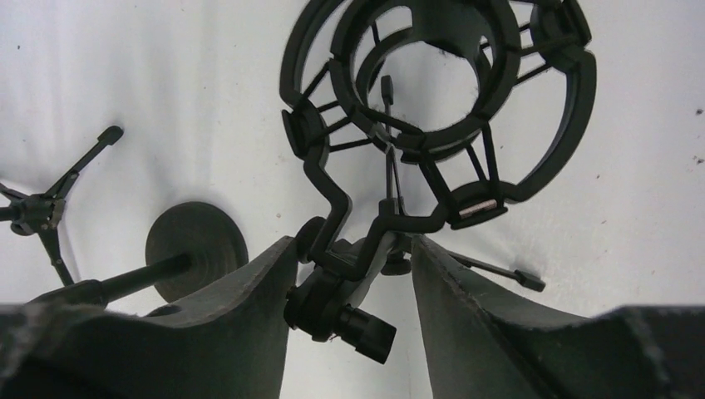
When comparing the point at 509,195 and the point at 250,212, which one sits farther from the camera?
the point at 250,212

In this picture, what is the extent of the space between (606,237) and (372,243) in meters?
0.232

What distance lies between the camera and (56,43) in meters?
0.374

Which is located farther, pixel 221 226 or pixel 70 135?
pixel 70 135

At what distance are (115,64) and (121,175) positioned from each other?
0.368 feet

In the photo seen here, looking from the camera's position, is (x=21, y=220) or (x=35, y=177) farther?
(x=35, y=177)

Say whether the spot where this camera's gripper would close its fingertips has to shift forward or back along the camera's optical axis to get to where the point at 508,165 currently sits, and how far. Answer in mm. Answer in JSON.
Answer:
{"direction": "forward", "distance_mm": 121}

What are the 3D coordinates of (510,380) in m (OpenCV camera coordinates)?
(0.026, 0.030, 0.060)

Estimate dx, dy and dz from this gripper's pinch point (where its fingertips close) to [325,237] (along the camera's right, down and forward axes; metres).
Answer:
(-0.009, -0.006, -0.038)

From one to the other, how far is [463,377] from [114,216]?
1.337ft

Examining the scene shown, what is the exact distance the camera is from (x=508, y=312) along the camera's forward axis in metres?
0.070

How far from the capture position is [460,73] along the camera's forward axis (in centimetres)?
27.3

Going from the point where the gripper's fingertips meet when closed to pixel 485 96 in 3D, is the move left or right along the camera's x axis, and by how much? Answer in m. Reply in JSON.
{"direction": "right", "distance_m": 0.036}

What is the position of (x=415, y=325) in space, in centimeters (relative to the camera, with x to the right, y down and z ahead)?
(5.1, 10.5, 30.2)

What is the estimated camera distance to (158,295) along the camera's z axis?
0.371m

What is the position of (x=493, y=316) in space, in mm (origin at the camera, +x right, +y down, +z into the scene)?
(26, 22, 67)

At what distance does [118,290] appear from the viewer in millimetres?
259

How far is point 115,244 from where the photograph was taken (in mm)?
379

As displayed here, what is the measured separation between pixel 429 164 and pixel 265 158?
242mm

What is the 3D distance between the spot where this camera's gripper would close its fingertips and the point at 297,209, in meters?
0.179

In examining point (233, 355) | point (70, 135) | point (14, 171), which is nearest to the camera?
point (233, 355)

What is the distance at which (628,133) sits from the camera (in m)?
0.248

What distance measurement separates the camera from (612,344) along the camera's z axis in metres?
0.039

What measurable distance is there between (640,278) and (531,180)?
222 mm

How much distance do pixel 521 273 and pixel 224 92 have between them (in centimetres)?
29.7

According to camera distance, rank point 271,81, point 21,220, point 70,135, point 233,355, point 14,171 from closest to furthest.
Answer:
point 233,355, point 271,81, point 21,220, point 70,135, point 14,171

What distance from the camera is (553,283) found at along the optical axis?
0.887ft
